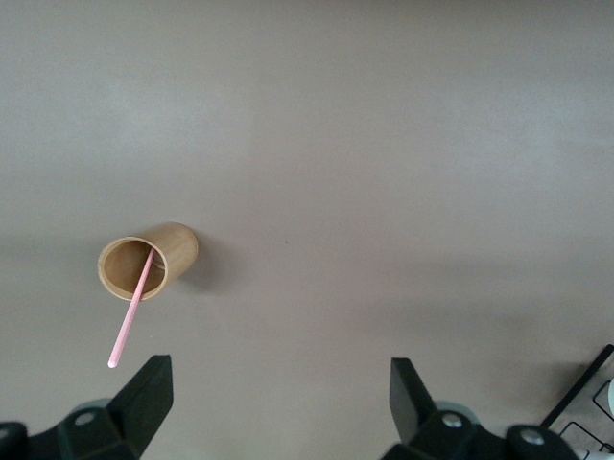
**Which is the shorter reach from the fingertips, the brown cup at 140,261 or the chopstick at 132,311?**
the chopstick

